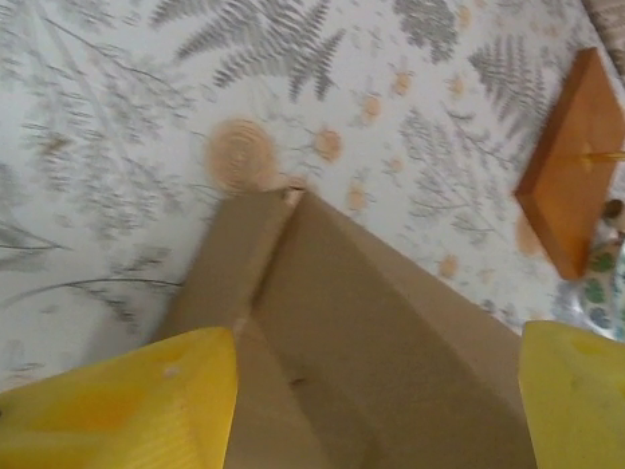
Q: Please check if the fingers are aligned to the cardboard near 378,375 within 30mm.
Options: Yes | No
A: No
Q: gripper pushed 93mm where it points... still short of the cardboard near 378,375?
Options: No | Yes
A: No
